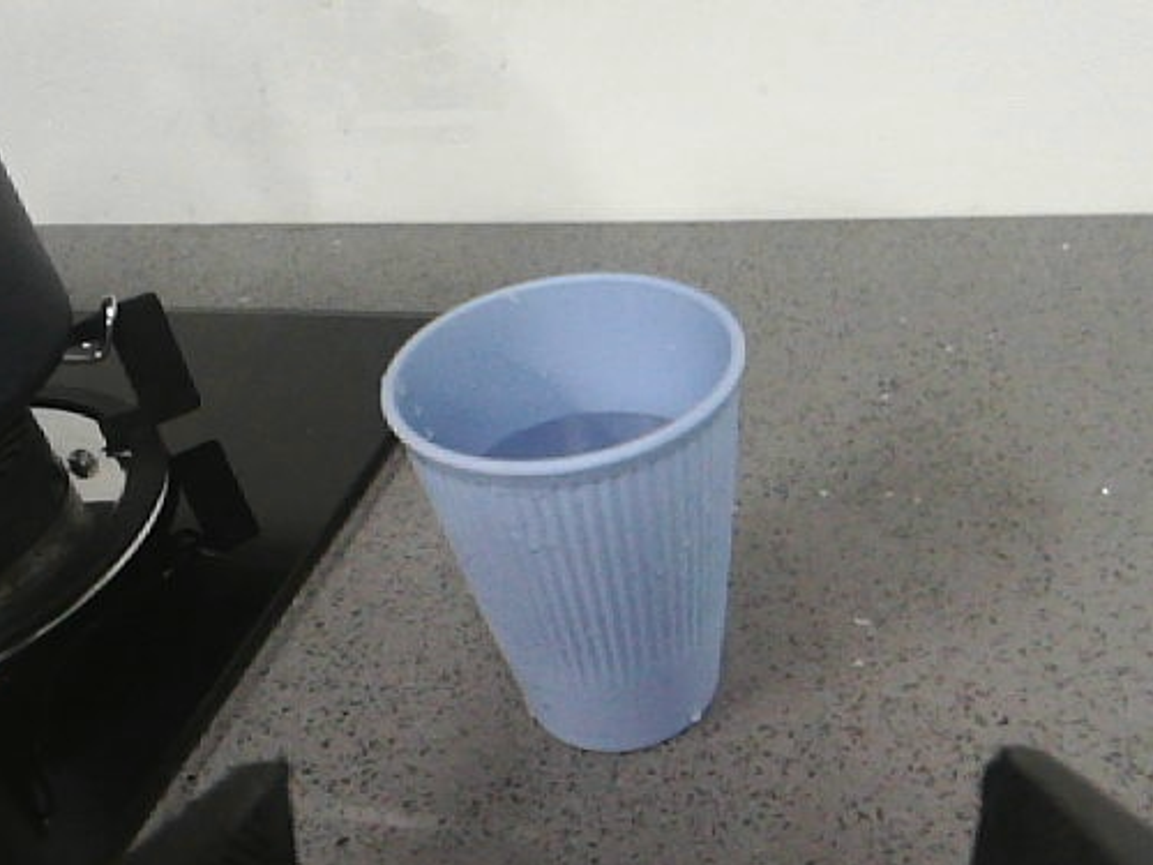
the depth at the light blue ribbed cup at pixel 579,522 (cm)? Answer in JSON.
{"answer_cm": 23.4}
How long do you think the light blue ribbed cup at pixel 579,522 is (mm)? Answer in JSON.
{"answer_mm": 119}
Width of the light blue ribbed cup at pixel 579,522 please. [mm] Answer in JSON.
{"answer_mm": 70}
